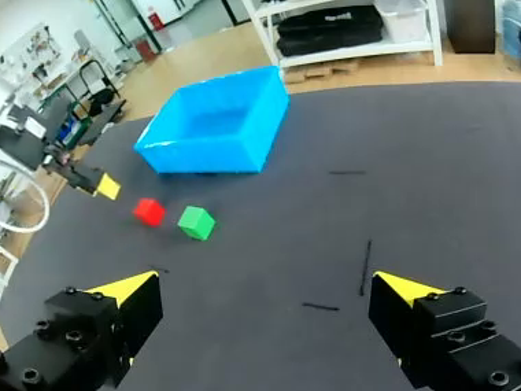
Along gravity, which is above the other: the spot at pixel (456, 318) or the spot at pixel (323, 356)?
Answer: The spot at pixel (456, 318).
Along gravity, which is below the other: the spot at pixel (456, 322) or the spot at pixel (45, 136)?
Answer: The spot at pixel (456, 322).
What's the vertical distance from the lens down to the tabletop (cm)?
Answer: 26.7 cm.
